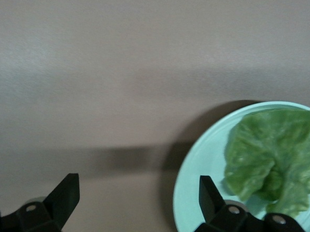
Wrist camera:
Would you say the lettuce at [275, 157] is less than 20 centimeters from the gripper's fingertips? Write 1 for yes and 0 for no.
1

How much does the wrist need to advance for the fingertips to be even with the green plate at [203, 164]?
Roughly 4.5 centimeters

what's the in-plane offset to the green plate at [203, 164] from the tool tip's line
Right 6.3 centimeters; up 0.0 centimeters

